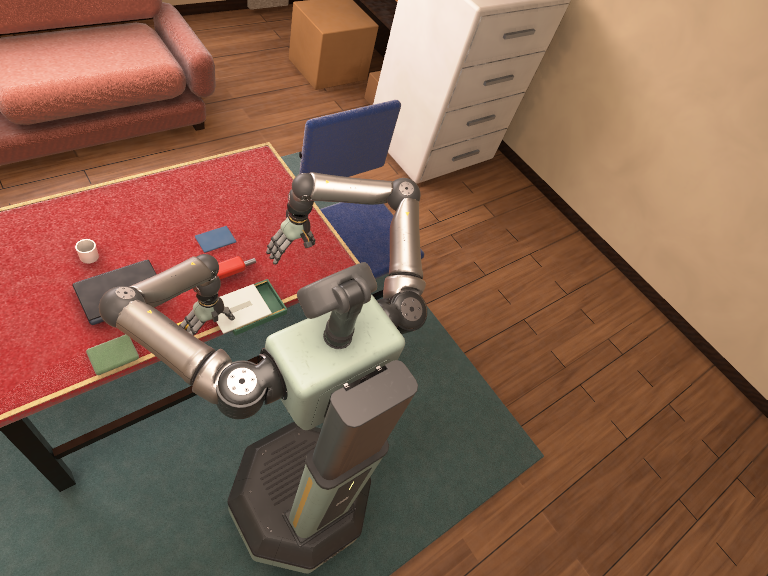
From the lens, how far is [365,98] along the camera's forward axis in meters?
4.068

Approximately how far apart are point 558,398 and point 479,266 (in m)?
0.926

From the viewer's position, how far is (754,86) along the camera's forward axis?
2.592 meters

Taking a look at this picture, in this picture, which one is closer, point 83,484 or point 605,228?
point 83,484

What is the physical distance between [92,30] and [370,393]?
3125 millimetres

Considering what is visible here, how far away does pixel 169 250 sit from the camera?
6.417 feet

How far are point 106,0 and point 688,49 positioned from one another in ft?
10.581

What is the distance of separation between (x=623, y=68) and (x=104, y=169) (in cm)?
308.4

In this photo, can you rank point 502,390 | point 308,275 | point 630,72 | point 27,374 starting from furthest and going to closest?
point 630,72 → point 502,390 → point 308,275 → point 27,374

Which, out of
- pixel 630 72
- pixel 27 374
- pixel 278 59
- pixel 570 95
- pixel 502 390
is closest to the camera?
pixel 27 374

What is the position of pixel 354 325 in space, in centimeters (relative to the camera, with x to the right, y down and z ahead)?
(-6.6, 8.4, 119.2)

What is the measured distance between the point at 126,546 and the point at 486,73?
9.677 feet

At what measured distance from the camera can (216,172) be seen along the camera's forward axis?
2.233 meters

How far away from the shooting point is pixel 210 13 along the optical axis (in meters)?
4.292

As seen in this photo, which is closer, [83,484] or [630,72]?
[83,484]

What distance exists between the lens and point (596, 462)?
8.904ft

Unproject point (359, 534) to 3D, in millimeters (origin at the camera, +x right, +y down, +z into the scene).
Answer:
(-96, 967, 2084)

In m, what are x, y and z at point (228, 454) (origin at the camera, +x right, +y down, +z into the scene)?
(-0.681, 0.729, 2.324)

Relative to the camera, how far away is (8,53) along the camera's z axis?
2.867 meters

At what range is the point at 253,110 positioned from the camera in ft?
12.191

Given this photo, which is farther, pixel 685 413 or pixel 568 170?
pixel 568 170

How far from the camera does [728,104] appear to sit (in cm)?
271.0

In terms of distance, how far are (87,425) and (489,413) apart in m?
1.865
